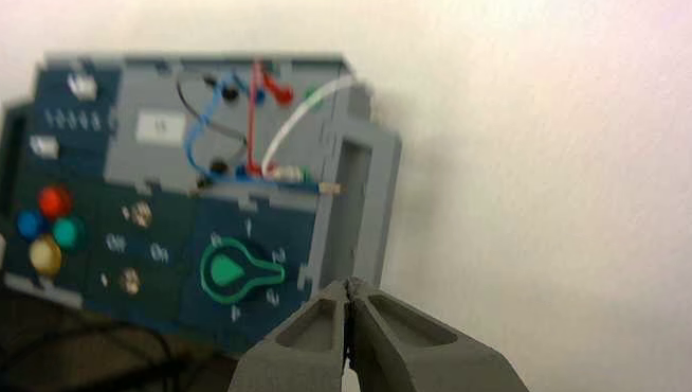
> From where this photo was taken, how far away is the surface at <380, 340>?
approx. 9.7 centimetres
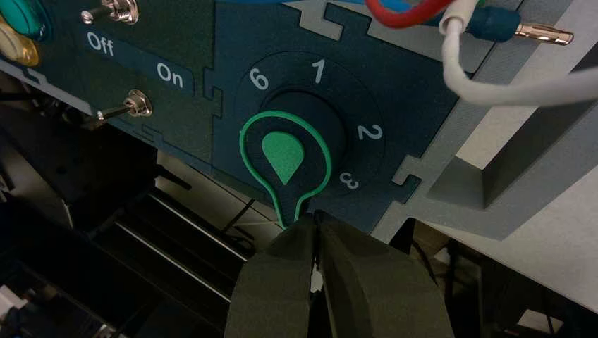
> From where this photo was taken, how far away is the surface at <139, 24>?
approx. 14.0 centimetres
